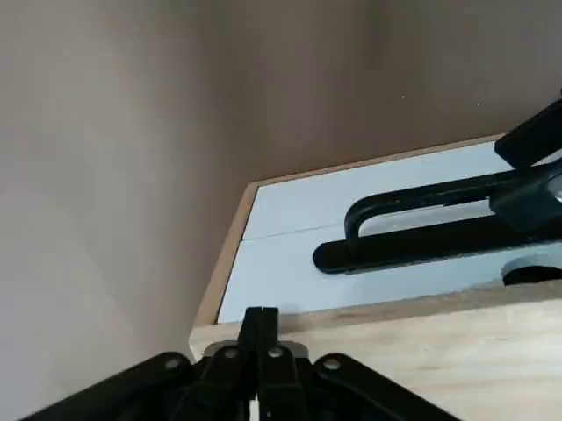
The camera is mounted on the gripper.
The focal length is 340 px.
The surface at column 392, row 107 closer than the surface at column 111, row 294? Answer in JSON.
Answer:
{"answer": true}
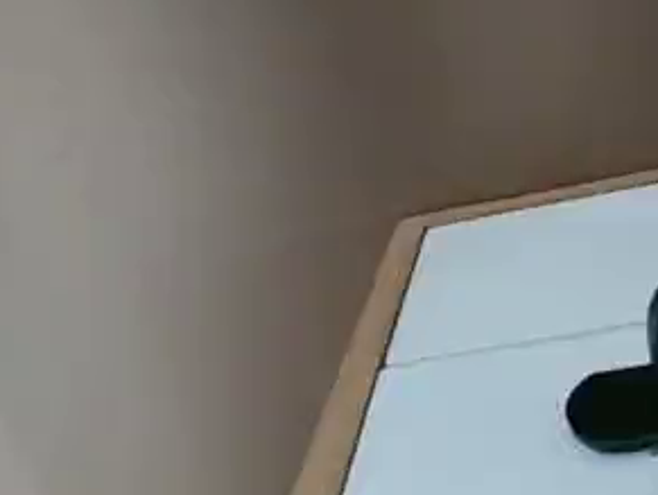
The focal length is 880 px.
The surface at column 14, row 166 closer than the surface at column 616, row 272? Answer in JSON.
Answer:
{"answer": false}
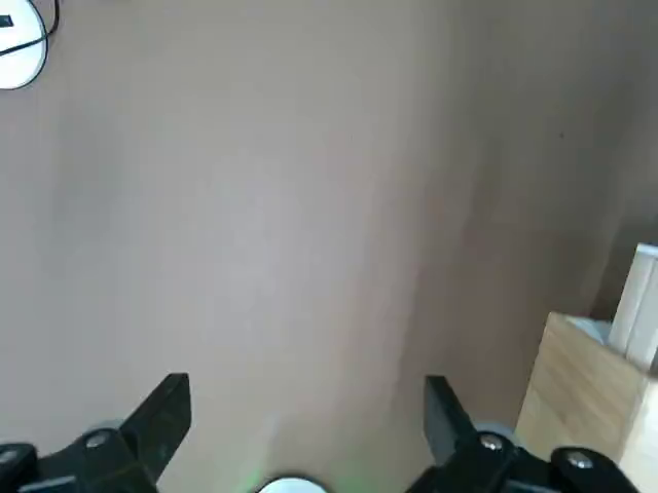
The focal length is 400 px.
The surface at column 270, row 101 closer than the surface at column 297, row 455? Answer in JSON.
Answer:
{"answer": true}
